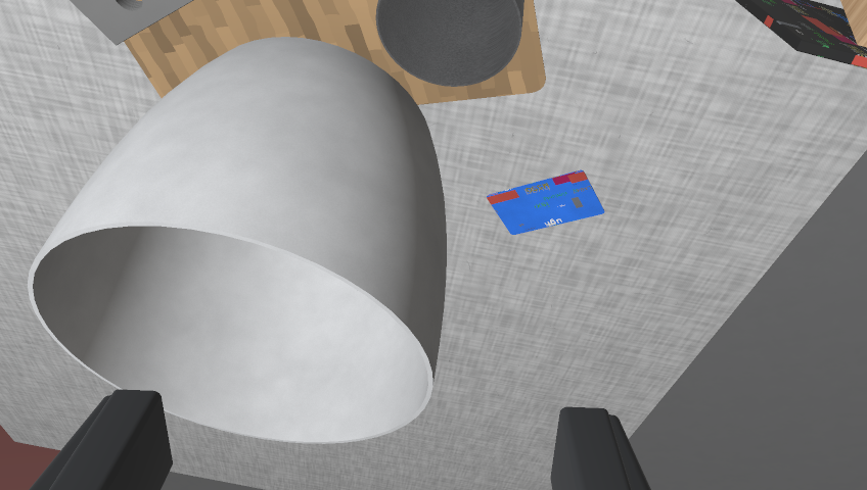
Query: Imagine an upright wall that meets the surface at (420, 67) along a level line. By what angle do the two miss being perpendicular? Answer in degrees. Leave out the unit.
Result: 90
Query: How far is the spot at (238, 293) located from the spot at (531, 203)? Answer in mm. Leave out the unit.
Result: 260
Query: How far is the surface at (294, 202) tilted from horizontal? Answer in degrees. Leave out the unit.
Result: 88
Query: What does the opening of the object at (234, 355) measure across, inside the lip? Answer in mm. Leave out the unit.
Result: 249
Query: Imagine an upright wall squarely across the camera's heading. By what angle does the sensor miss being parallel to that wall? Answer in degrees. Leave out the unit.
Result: 39
